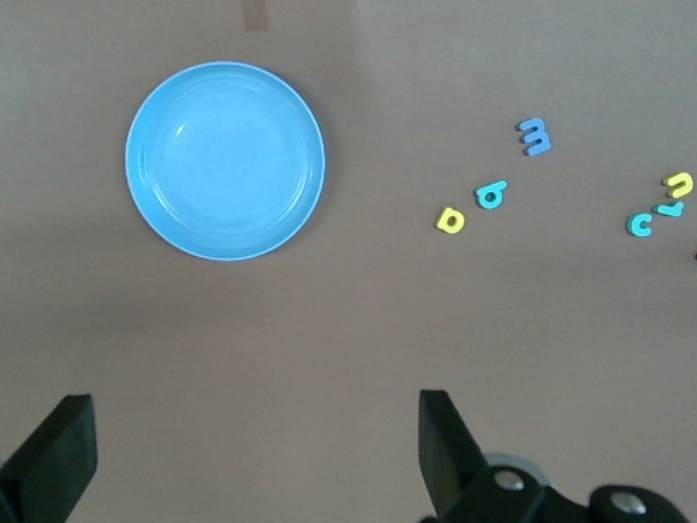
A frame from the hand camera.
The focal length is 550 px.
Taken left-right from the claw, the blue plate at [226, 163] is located 2 in to the left.
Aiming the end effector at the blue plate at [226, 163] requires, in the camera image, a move up.
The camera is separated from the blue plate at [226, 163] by 22 in.
